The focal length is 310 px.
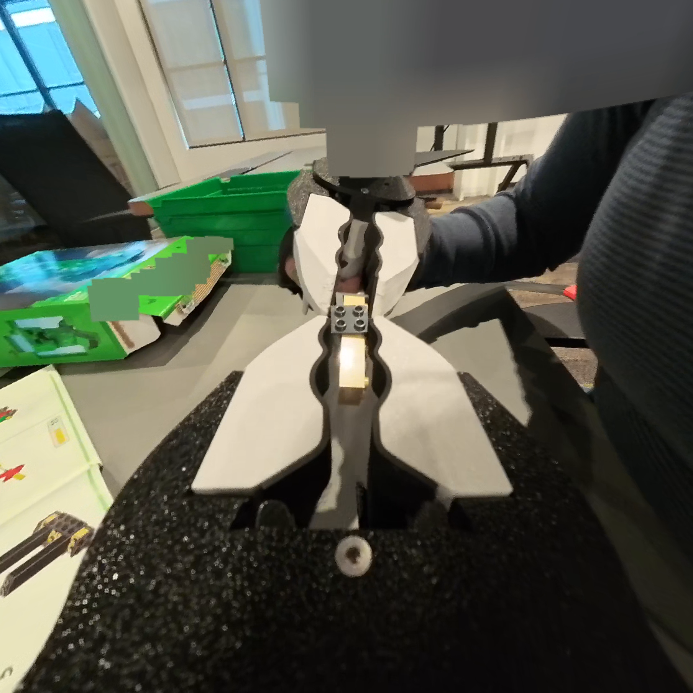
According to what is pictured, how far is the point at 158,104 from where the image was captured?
11.144 feet

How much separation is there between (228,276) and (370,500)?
0.46 meters

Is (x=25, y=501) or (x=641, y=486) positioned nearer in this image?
(x=641, y=486)

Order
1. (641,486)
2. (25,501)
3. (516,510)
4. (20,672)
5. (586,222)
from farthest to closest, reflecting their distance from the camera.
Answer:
(586,222) > (25,501) > (641,486) > (20,672) > (516,510)

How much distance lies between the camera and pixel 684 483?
0.16m

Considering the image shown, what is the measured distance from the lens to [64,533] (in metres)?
0.19

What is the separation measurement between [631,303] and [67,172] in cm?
156.8

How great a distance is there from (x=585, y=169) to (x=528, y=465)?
12.08 inches

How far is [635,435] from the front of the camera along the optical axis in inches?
7.45

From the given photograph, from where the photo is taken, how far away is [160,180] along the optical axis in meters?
3.57

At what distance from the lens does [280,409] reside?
82 millimetres

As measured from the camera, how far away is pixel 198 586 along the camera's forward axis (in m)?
0.05

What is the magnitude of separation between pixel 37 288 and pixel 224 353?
231 millimetres

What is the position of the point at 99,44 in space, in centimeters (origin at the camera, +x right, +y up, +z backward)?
(-227.6, 278.6, -282.8)

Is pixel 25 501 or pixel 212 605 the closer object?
pixel 212 605

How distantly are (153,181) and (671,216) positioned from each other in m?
4.58

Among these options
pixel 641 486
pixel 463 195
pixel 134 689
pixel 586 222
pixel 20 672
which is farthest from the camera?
pixel 463 195

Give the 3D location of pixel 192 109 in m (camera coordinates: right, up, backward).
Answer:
(-1.751, 2.687, -3.478)

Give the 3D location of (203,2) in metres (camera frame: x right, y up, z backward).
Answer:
(-1.395, 3.360, -2.975)

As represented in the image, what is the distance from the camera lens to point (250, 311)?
1.419 feet

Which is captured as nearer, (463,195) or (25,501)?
(25,501)

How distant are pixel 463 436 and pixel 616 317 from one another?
146 mm

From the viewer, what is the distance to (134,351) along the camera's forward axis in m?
0.38
